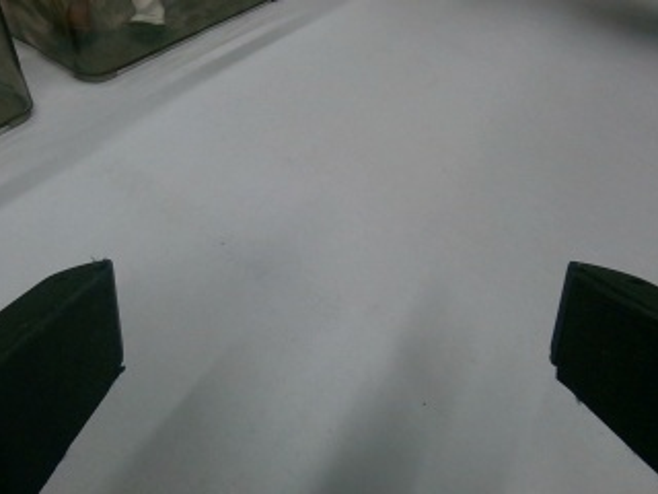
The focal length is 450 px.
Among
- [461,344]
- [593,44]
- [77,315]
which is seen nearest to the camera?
[77,315]

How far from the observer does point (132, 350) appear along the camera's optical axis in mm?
121

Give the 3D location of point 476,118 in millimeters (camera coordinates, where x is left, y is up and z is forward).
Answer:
(-75, 67, 236)

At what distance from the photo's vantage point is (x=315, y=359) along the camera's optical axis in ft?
0.434

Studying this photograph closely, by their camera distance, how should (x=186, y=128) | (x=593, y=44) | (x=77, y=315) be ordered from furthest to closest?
(x=593, y=44)
(x=186, y=128)
(x=77, y=315)

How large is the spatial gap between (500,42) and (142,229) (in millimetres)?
268

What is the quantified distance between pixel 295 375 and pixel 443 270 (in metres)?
0.069

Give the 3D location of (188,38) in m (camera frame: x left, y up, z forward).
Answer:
(0.073, 0.108, 0.224)

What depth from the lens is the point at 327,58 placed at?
24.3 centimetres

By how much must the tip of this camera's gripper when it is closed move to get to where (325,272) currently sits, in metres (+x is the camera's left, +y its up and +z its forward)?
(0.003, -0.002, 0.040)

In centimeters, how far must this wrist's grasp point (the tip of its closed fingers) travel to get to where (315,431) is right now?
4.4

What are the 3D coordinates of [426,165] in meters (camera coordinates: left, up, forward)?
(-0.043, 0.036, 0.202)

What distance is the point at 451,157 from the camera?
21.0 centimetres

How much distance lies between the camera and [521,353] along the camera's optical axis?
0.494 feet

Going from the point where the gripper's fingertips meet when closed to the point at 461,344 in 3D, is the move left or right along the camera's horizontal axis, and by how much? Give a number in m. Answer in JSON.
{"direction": "right", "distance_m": 0.041}

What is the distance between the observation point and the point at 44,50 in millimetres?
188

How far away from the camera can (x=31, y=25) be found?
0.181m

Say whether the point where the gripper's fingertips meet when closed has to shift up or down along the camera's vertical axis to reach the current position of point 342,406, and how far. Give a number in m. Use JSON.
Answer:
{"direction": "down", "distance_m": 0.038}

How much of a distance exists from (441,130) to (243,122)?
0.096 meters

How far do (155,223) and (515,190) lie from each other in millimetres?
154

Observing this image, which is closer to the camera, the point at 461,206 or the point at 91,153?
the point at 91,153

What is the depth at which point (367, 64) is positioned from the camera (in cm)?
24.7

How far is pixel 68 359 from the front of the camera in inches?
2.59

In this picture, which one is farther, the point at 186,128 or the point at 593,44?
the point at 593,44

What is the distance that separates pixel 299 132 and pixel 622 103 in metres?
0.209

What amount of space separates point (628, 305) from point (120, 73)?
0.208 m

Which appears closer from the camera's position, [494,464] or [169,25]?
[494,464]
